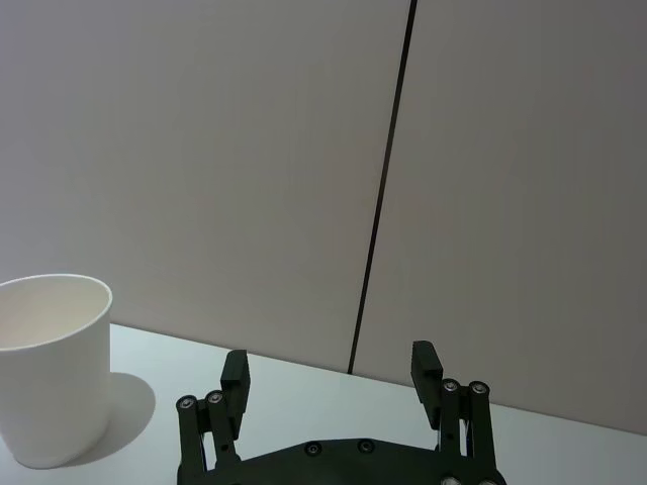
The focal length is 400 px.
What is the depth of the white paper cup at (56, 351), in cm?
28.3
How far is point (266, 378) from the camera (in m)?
0.381
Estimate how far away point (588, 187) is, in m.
0.286
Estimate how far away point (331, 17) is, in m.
0.280
